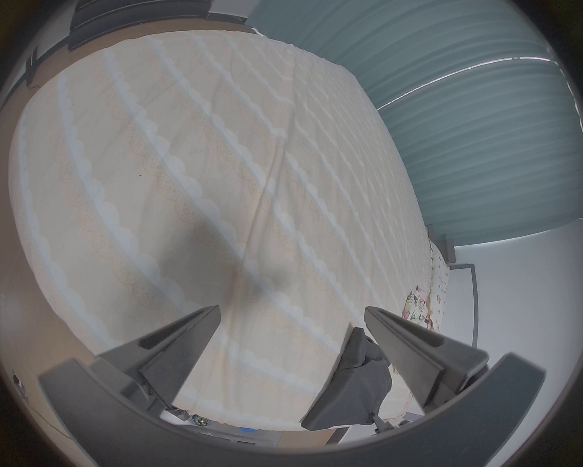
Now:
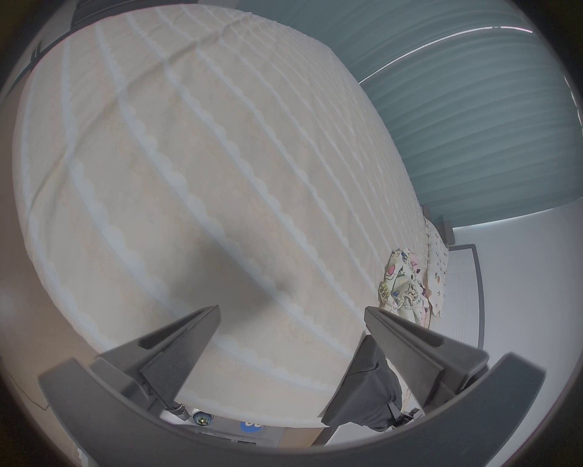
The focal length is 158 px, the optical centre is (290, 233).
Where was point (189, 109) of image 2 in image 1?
[310, 265]
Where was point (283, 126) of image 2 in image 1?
[358, 243]
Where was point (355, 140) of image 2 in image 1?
[390, 211]
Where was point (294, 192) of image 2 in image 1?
[364, 298]
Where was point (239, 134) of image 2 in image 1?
[340, 273]
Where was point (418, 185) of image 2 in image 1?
[424, 207]
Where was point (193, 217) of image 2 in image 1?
[327, 347]
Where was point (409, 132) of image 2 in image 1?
[419, 160]
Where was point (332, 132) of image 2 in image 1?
[379, 219]
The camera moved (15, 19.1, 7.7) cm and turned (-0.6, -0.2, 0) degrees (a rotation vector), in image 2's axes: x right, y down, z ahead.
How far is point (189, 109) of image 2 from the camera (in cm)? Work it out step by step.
Same point in image 1: (310, 265)
Lens distortion: too large to triangulate
Depth ≈ 13.7 cm
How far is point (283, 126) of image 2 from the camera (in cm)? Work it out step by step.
Same point in image 1: (358, 243)
Lens distortion: too large to triangulate
Depth ≈ 22.7 cm
